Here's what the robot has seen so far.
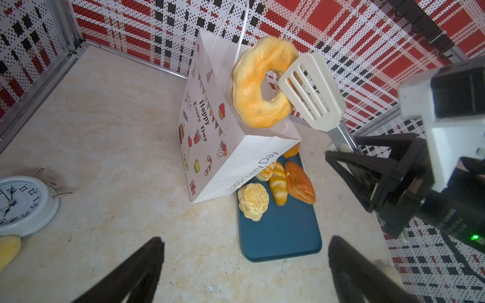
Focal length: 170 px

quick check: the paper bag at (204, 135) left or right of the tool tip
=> Left.
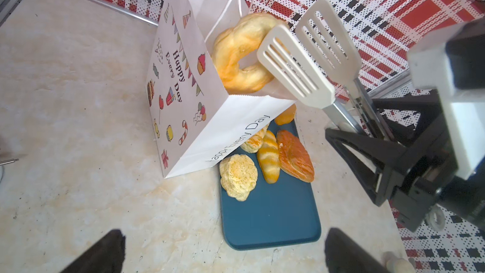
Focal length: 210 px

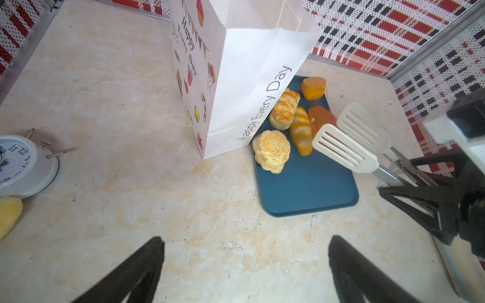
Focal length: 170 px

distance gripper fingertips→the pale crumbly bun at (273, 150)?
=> Approximately 10.9 inches.
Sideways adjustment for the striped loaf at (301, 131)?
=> Right 5.7 inches.
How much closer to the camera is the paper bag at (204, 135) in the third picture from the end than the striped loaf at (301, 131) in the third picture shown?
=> 4.3 inches.
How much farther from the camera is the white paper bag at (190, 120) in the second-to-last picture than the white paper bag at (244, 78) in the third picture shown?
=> 3.5 inches.
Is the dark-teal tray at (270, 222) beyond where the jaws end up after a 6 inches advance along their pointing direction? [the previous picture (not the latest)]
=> Yes.
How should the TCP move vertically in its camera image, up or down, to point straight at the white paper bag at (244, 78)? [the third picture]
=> Up.
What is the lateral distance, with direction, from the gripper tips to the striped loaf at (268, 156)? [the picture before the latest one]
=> Right 4.4 inches.
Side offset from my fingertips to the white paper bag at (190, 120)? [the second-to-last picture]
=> Left 1.7 inches.
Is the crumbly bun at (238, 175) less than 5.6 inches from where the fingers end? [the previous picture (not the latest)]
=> No.
